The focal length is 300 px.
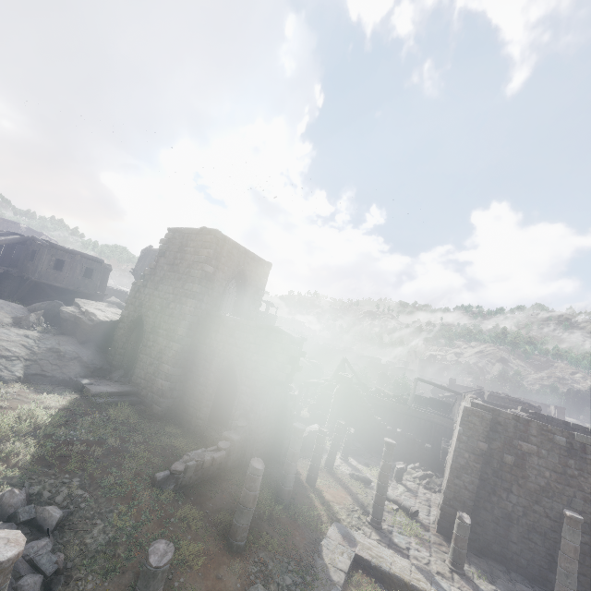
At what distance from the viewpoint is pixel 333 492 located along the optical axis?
15.9 metres

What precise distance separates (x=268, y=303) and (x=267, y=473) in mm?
44659

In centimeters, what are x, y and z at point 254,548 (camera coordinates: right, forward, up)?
(-138, 995, -851)

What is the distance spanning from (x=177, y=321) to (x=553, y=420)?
88.7 feet

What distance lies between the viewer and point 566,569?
1101 cm

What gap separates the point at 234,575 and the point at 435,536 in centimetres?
1130

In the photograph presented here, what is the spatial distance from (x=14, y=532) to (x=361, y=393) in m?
26.0

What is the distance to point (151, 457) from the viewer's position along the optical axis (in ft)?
37.0

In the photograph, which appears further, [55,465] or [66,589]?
[55,465]

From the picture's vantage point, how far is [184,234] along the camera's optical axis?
18.0 m

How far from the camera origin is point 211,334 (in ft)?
54.1

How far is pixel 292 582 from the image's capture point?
9203 mm

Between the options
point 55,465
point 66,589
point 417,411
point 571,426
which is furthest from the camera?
point 417,411

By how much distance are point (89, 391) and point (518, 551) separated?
21877mm

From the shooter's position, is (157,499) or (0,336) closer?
(157,499)

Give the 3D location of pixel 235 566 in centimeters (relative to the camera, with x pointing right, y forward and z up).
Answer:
(-179, 874, -802)

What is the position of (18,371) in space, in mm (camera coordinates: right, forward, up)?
(-13066, 13914, -3587)

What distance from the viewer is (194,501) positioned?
1048 cm

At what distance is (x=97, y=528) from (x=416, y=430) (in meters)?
29.6

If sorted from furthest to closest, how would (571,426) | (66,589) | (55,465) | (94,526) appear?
(571,426), (55,465), (94,526), (66,589)

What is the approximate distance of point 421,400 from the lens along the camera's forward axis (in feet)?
125

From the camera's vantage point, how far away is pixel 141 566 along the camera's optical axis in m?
7.64

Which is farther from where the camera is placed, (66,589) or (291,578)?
(291,578)
